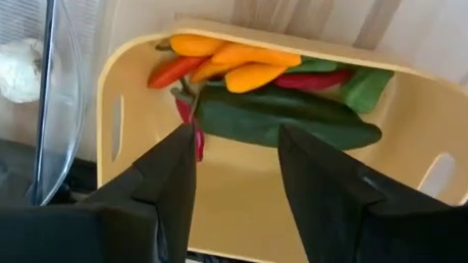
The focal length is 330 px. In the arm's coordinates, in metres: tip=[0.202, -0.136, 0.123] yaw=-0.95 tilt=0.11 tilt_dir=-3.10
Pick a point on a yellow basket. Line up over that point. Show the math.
Yellow basket: at (459, 114)
Going straight down, the gripper lands at: (233, 42)
Gap right in the picture ≈ 0.122 m
Gap up in the picture ≈ -0.027 m
Picture right, in the arm's axes = (cos(yaw), sin(yaw)) = (cos(-0.95), sin(-0.95)) = (0.582, -0.813)
Picture up, in the arm's axes = (-sin(yaw), cos(yaw)) = (0.813, 0.582)
Move = gap right × picture right + gap up × picture up = 0.122 × (0.582, -0.813) + (-0.027) × (0.813, 0.582) = (0.049, -0.115) m
Target = tip + move = (0.202, -0.136) + (0.049, -0.115) = (0.251, -0.251) m
Length of the move = √(0.049² + (-0.115)²) = 0.125 m
Lined up already (within 0.02 m)? 0.125 ≥ 0.02, so no
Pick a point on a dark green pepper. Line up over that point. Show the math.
Dark green pepper: at (286, 114)
Going straight down, the gripper lands at: (233, 42)
Gap right in the picture ≈ 0.036 m
Gap up in the picture ≈ -0.049 m
Picture right, in the arm's axes = (cos(yaw), sin(yaw)) = (cos(-0.95), sin(-0.95)) = (0.582, -0.813)
Picture up, in the arm's axes = (-sin(yaw), cos(yaw)) = (0.813, 0.582)
Move = gap right × picture right + gap up × picture up = 0.036 × (0.582, -0.813) + (-0.049) × (0.813, 0.582) = (-0.019, -0.058) m
Target = tip + move = (0.202, -0.136) + (-0.019, -0.058) = (0.183, -0.194) m
Length of the move = √((-0.019)² + (-0.058)²) = 0.061 m
Lined up already (within 0.02 m)? 0.061 ≥ 0.02, so no
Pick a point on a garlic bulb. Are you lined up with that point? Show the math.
Garlic bulb: at (15, 69)
Going straight down, the gripper lands at: (233, 42)
Gap right in the picture ≈ -0.140 m
Gap up in the picture ≈ -0.017 m
Picture right, in the arm's axes = (cos(yaw), sin(yaw)) = (cos(-0.95), sin(-0.95)) = (0.582, -0.813)
Picture up, in the arm's axes = (-sin(yaw), cos(yaw)) = (0.813, 0.582)
Move = gap right × picture right + gap up × picture up = -0.140 × (0.582, -0.813) + (-0.017) × (0.813, 0.582) = (-0.095, 0.104) m
Target = tip + move = (0.202, -0.136) + (-0.095, 0.104) = (0.107, -0.032) m
Length of the move = √((-0.095)² + 0.104²) = 0.141 m
Lined up (within 0.02 m)? 0.141 ≥ 0.02, so no
